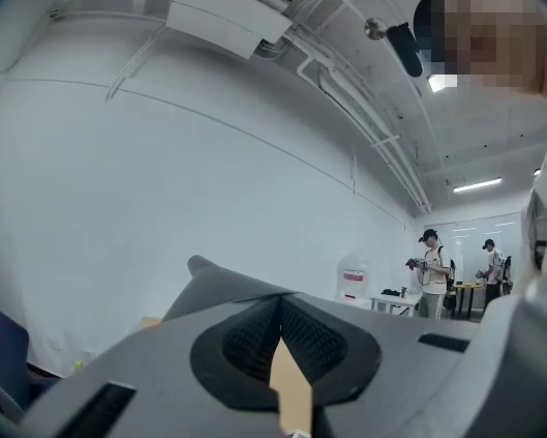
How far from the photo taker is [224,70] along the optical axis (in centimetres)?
110.3

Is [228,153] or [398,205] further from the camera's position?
[398,205]

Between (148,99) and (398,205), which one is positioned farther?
(398,205)

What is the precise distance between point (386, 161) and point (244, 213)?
7.489 feet

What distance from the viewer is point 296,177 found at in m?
1.383

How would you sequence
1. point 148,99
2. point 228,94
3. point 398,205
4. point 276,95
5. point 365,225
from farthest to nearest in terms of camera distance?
point 398,205, point 365,225, point 276,95, point 228,94, point 148,99

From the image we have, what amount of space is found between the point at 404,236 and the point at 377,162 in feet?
6.233

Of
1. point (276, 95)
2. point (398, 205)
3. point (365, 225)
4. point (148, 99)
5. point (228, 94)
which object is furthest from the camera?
point (398, 205)

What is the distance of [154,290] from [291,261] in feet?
3.201

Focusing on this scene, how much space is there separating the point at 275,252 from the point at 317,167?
3.285ft

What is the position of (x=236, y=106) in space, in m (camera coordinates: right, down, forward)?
(-0.322, -0.963, 1.135)

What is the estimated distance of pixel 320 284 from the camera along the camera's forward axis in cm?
139.3

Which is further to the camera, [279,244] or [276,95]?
[276,95]

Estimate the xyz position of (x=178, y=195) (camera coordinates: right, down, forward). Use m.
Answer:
(-0.584, -0.143, 0.867)

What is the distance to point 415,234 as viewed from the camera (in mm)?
3616

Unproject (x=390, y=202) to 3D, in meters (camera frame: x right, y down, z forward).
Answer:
(2.313, -0.314, 2.647)

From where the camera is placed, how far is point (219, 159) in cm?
102.6

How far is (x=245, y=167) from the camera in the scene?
1126mm

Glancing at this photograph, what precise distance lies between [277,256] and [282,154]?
2.879ft

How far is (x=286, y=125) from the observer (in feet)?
4.626

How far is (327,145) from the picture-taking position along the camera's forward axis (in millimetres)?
1719

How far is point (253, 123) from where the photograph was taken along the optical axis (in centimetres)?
120.7

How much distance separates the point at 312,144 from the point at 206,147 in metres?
1.126
